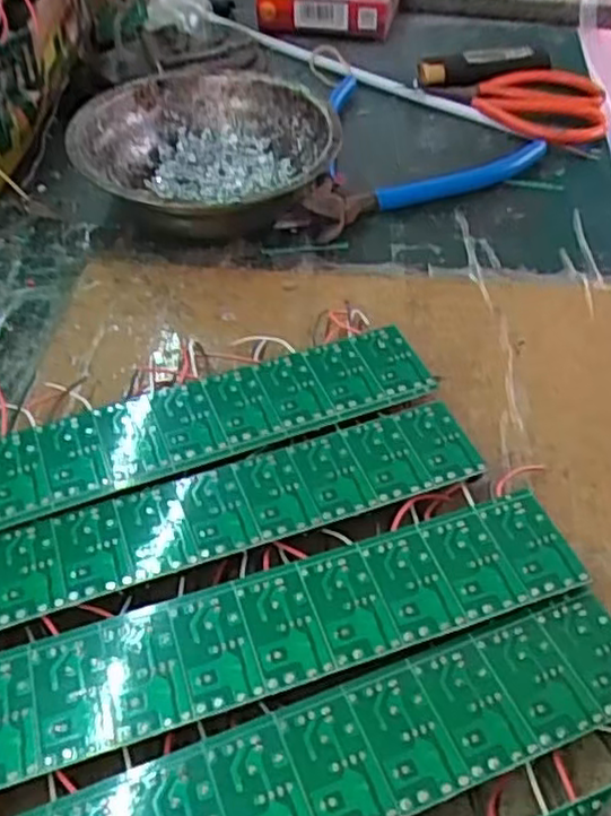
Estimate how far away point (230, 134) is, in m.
0.368
